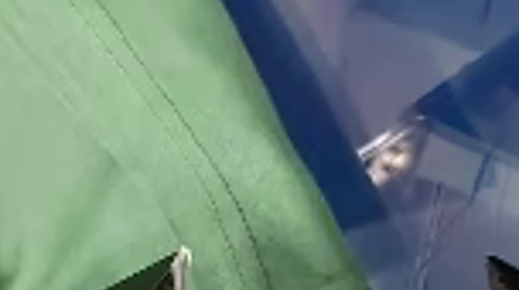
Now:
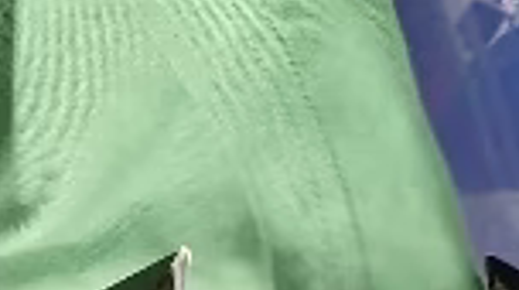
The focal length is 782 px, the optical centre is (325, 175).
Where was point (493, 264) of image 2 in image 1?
on the gripper
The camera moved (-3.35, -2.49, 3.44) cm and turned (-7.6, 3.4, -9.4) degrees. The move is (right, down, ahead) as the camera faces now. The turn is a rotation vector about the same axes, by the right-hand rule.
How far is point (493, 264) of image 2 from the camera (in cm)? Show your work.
In image 1: it moves with the camera, so can't triangulate
Depth by eye ≈ 19.6 cm
